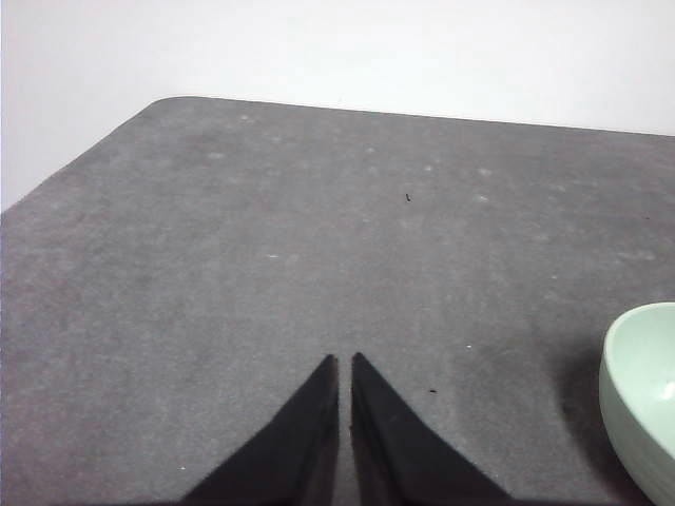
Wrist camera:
- How much farther forward along the approach axis is the bowl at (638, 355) than the fingertips, in mm? Just the number.
= 115
- On which side, left or right, of the fingers is the bowl?
= right
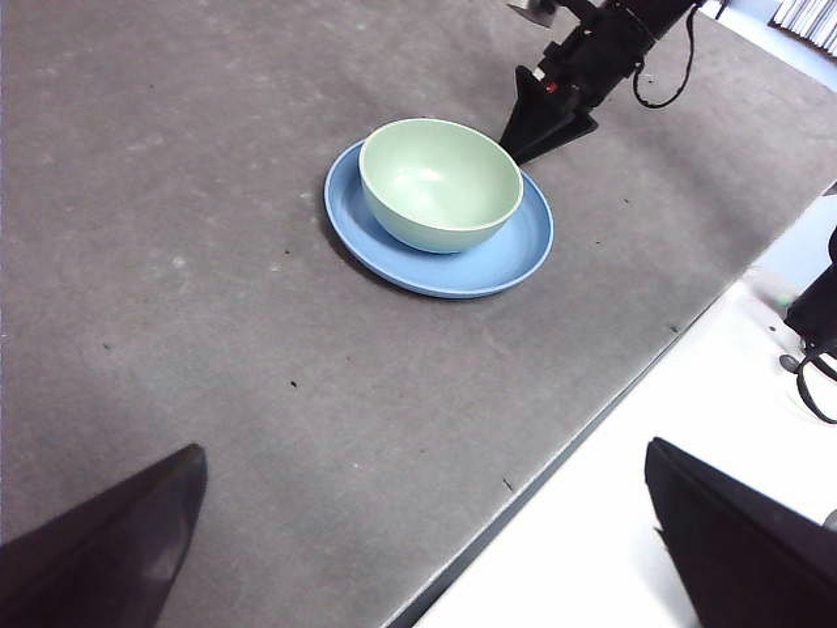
- How much farther forward along the approach axis is the green bowl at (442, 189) than the fingertips, in mm? Just the number.
= 444
- On which side, left or right, of the fingers is the green bowl?
= right
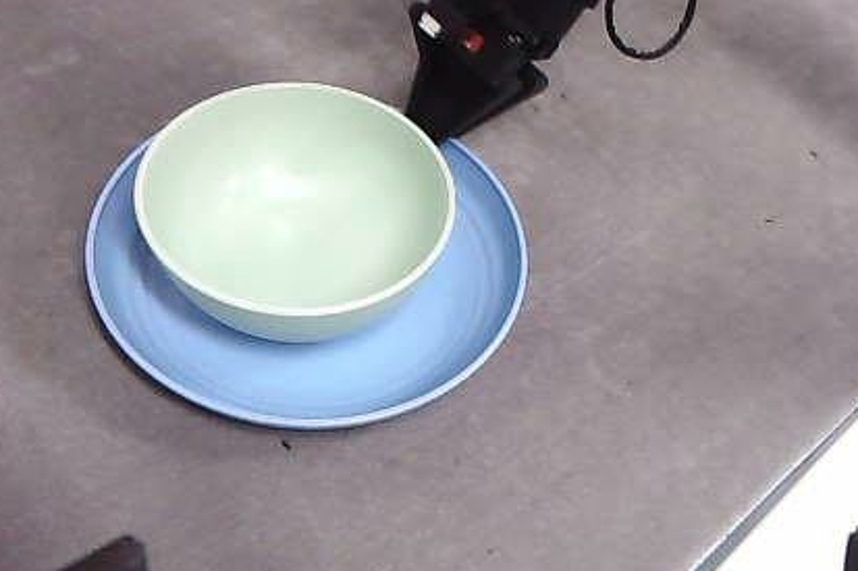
- How much farther forward along the approach axis is the blue plate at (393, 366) than the fingertips, in mm? Just the number.
= 296
- On which side, left or right, of the fingers is the blue plate?
= left
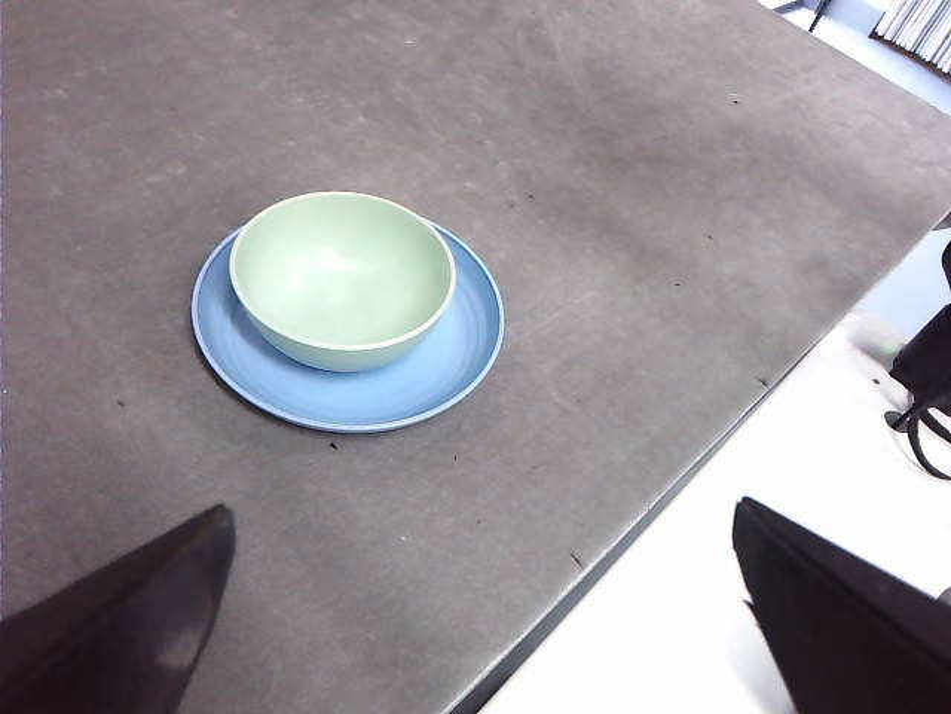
- How much farther forward along the approach axis is the blue plate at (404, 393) than the fingertips, in mm? Just the number.
= 292
- On which side, left or right, of the fingers is the green bowl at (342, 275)?
= left
